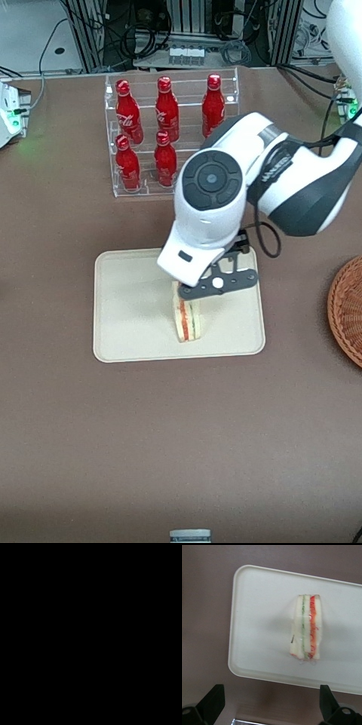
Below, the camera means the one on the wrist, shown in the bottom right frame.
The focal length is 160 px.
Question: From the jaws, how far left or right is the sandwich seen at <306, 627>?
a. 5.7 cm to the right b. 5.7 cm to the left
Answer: a

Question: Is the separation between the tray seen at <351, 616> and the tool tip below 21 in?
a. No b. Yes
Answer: b

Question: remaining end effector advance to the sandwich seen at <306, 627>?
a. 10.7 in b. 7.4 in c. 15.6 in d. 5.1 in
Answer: b

